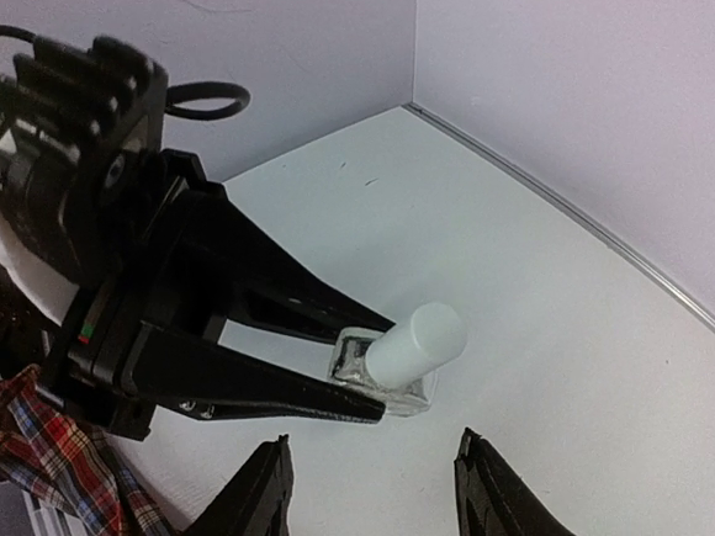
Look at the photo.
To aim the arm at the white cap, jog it 0.8 centimetres right and 2.0 centimetres up.
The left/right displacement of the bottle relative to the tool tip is 0.2 centimetres right.
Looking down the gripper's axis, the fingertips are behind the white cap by 1.7 centimetres.
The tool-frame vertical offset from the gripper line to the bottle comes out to 0.9 centimetres up.
